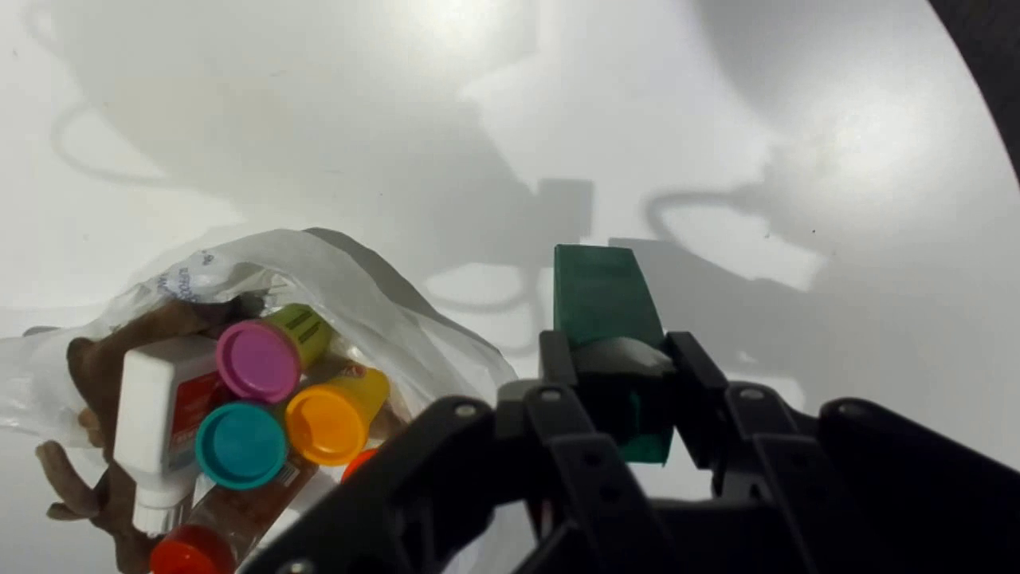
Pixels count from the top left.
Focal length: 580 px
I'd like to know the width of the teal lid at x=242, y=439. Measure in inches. It's about 2.0 inches across.
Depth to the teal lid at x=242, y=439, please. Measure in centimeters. The depth is 33.8 centimeters.
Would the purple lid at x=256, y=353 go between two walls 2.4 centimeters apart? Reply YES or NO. NO
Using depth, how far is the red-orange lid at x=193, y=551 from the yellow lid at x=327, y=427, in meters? I get 0.095 meters.
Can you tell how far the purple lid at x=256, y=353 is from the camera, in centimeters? Somewhere near 34.3 centimeters.
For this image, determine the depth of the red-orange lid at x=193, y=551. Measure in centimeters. About 32.5 centimeters from the camera.
